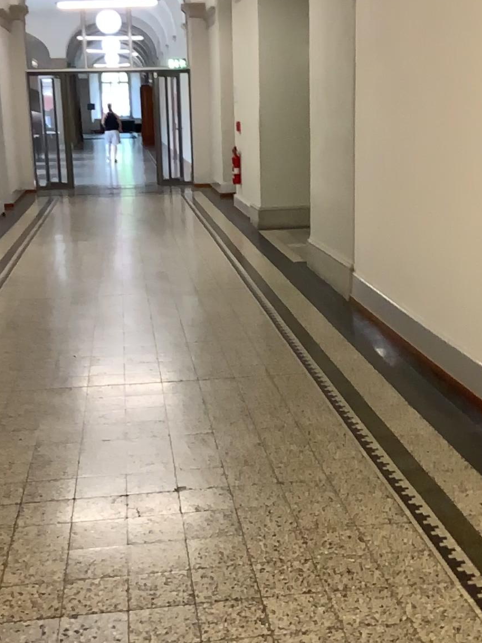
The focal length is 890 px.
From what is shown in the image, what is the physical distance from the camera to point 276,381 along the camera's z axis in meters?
4.81

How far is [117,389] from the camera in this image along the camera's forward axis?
4706 millimetres

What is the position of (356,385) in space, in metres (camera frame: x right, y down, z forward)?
(0.61, 0.34, 4.74)

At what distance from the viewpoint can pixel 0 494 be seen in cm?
347

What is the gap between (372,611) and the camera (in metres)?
2.64

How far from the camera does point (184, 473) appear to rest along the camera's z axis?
3.64m

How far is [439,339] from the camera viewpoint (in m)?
4.91

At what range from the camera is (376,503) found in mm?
3344

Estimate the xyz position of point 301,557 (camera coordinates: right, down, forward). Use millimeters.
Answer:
(200, 776, 2959)

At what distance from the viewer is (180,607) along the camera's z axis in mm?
2686

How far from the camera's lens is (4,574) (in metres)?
2.88
